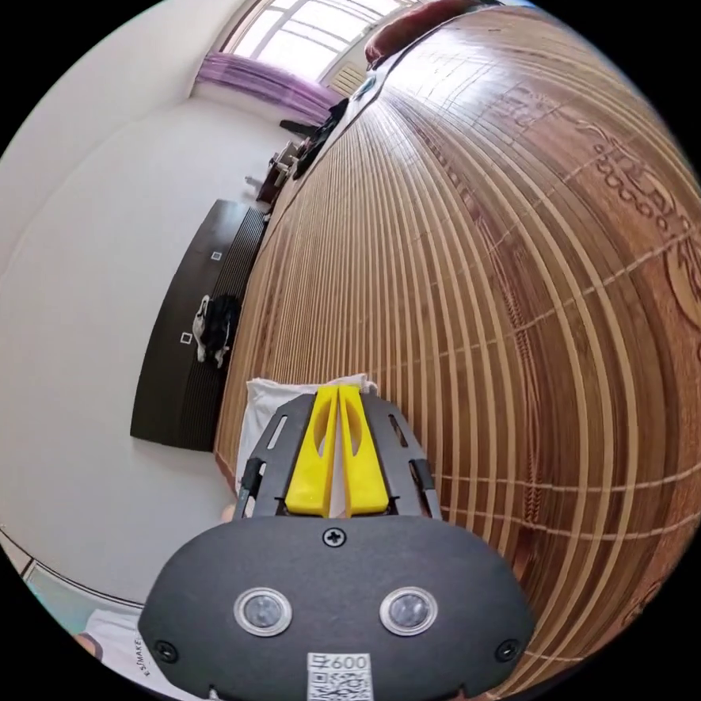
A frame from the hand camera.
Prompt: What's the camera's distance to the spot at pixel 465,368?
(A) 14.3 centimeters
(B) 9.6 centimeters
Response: (A) 14.3 centimeters

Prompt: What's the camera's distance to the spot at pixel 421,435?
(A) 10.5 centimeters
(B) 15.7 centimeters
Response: (B) 15.7 centimeters

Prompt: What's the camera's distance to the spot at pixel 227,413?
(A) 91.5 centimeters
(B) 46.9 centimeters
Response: (A) 91.5 centimeters

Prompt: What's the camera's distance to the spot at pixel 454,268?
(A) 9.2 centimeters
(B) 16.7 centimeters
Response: (B) 16.7 centimeters

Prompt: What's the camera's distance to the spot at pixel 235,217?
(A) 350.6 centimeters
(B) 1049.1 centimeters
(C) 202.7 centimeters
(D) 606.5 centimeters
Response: (C) 202.7 centimeters

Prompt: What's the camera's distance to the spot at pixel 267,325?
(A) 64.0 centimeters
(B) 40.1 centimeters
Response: (A) 64.0 centimeters

